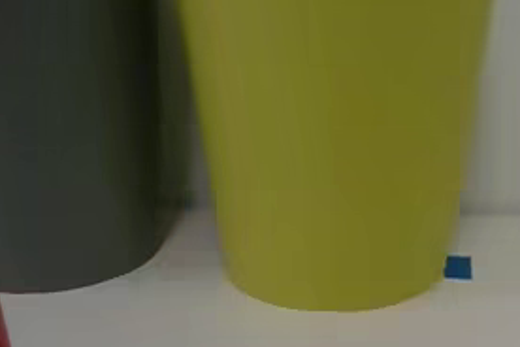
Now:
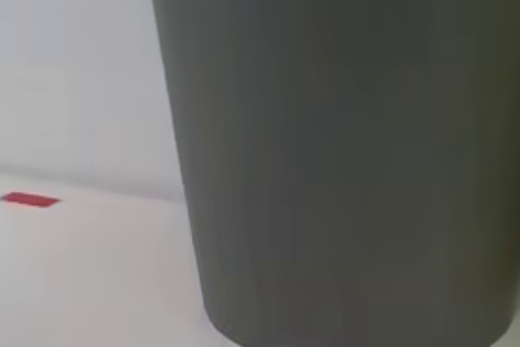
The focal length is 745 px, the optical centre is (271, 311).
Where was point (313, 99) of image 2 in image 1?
out of view
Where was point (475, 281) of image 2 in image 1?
[114, 228]
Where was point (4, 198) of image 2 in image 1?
out of view
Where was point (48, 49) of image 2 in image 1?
out of view
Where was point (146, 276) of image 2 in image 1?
out of view
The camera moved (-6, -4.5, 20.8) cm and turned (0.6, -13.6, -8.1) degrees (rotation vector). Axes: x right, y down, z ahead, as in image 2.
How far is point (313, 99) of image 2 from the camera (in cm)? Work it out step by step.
In image 1: out of view, so can't triangulate
Depth ≈ 25.8 cm
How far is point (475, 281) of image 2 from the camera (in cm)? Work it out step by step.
In image 1: (114, 228)
Lens distortion: small
Corrected for the turn = (114, 228) rotated by (-0.6, 13.6, 8.1) degrees = (305, 229)
Shift in x = 305 − 475 = -170 px
Pixels from centre = 305 − 271 = 34 px
Depth = (focal length × move right − pixels from centre × move ahead) / shift = (745 × (-6) − 34 × 20.8) / (-170) = (-4470 − 707.2) / (-170) = -5177.2 / (-170) = 30.5 cm
